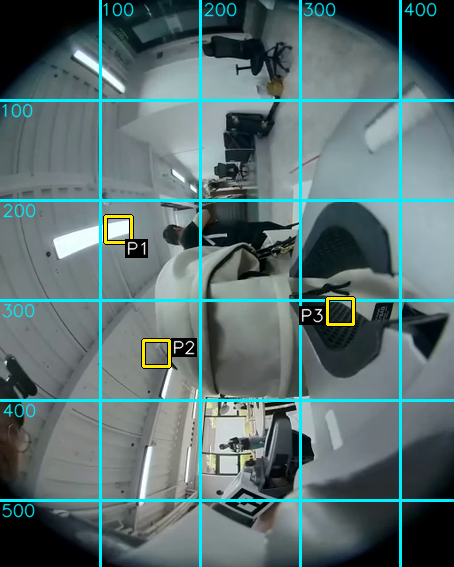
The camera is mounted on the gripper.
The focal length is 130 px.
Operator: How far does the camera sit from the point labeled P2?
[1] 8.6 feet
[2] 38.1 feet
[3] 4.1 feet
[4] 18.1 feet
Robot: 1
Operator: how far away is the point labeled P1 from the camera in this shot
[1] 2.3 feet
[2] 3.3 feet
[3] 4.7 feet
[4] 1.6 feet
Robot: 3
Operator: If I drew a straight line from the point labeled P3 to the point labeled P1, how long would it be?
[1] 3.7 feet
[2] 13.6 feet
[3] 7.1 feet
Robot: 3
